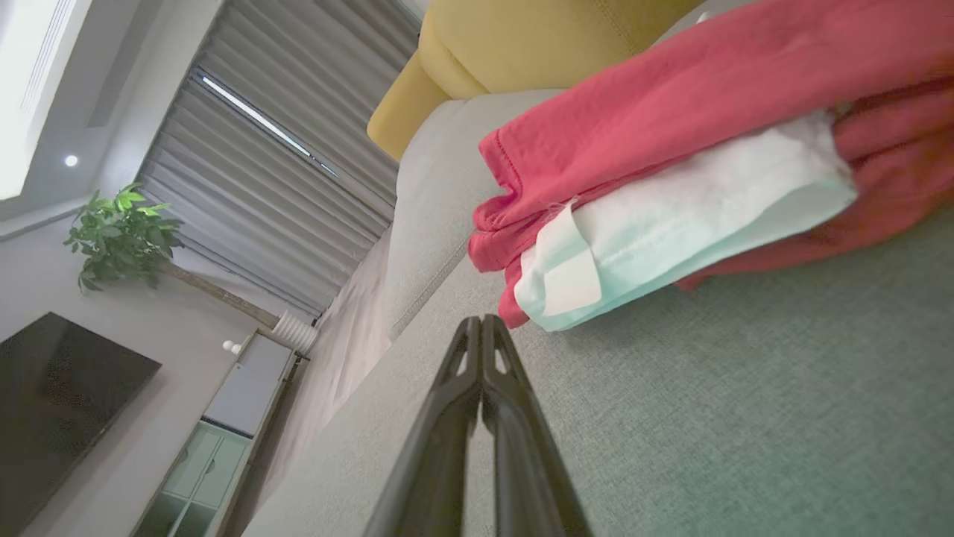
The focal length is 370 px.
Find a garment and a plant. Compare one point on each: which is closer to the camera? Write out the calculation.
Garment: pixel (671, 127), depth ≈ 14.4 cm
Plant: pixel (122, 234), depth ≈ 257.3 cm
Compare the depths: 14.4 < 257.3
Closer to the camera: garment
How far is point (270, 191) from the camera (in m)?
3.44
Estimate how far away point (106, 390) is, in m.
2.05
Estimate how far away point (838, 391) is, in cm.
10.9
